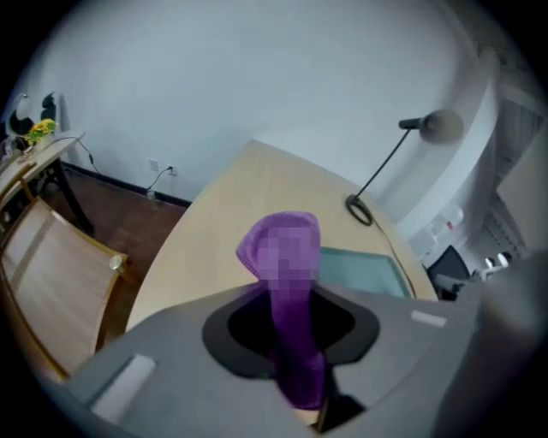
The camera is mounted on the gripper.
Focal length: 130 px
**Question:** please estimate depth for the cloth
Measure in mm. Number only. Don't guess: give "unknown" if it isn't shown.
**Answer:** 101

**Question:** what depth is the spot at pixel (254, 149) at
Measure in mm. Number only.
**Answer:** 573

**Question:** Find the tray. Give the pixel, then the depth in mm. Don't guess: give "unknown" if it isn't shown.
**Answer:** (360, 269), 266 mm

